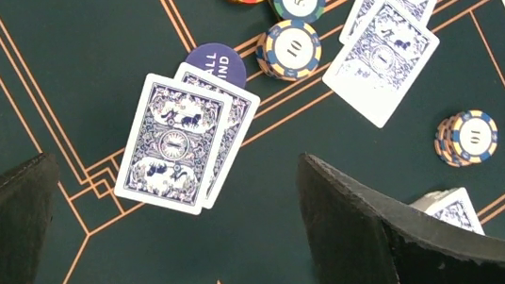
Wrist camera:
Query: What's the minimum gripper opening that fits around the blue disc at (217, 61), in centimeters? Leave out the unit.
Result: 2.2
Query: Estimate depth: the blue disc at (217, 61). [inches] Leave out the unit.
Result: 11.4
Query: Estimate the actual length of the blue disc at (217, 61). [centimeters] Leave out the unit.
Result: 4.1
